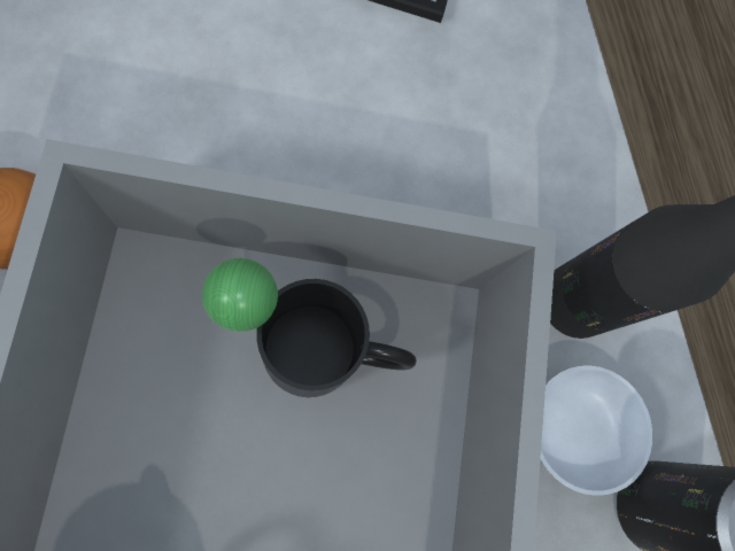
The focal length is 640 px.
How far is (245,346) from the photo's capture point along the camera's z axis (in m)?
0.46

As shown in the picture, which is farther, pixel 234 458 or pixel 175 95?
pixel 175 95

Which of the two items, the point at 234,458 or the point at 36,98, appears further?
the point at 36,98

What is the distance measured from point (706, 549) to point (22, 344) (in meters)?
0.40

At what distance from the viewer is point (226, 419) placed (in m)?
0.45

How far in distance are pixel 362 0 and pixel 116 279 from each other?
1.009 feet

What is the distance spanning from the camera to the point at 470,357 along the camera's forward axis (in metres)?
0.48

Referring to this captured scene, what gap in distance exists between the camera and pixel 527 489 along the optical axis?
0.35 meters

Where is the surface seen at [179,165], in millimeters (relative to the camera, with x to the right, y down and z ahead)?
(-108, -63, 366)

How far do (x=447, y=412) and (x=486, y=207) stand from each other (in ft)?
0.55

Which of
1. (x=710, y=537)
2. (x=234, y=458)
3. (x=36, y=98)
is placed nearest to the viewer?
(x=710, y=537)

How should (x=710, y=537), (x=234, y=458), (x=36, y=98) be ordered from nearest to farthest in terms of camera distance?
(x=710, y=537), (x=234, y=458), (x=36, y=98)

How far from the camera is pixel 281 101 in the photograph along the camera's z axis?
0.51m

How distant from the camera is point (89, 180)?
0.38m

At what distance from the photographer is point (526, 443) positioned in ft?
1.15

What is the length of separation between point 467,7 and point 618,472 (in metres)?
0.40

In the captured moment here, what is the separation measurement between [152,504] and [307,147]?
0.28 meters

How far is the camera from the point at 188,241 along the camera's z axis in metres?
0.47

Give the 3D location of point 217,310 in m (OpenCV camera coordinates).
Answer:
(-0.084, 0.020, 0.356)

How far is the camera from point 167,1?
52.3cm

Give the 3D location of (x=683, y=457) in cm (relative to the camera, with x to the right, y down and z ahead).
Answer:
(23.9, 13.8, 48.3)

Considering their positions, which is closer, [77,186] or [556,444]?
[77,186]

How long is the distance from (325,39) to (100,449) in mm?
361
